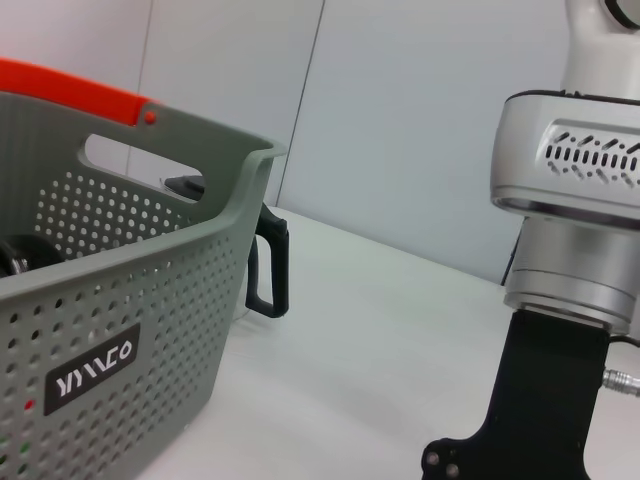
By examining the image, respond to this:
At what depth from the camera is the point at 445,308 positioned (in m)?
0.742

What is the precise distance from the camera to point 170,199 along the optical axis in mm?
453

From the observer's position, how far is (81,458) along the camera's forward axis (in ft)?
0.924

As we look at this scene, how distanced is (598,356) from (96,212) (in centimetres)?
36.4

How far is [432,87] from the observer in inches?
34.55

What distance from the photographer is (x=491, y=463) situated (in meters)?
0.285

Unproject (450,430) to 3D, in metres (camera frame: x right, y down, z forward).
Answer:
(0.108, 0.147, 0.484)

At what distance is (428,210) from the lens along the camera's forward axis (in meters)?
0.916

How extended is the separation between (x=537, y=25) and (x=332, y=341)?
0.526 metres

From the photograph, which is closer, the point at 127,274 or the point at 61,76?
the point at 127,274

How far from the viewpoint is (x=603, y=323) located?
0.282 metres

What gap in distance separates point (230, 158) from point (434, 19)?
1.806 feet

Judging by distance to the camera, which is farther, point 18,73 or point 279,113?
point 279,113

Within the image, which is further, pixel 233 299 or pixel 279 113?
pixel 279 113

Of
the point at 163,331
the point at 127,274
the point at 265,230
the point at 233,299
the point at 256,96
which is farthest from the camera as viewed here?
the point at 256,96

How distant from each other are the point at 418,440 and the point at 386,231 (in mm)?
516

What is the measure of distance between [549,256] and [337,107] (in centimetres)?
68.1

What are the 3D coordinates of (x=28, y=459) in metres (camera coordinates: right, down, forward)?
(-0.115, 0.087, 0.247)

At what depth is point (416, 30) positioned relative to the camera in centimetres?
86.9

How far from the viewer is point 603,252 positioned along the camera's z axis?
284 millimetres

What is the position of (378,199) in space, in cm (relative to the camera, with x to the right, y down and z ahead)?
(10.0, -6.9, 94.1)

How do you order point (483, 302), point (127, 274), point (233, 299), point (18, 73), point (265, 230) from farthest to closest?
point (483, 302) > point (265, 230) > point (18, 73) > point (233, 299) > point (127, 274)

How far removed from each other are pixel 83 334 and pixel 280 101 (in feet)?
2.385
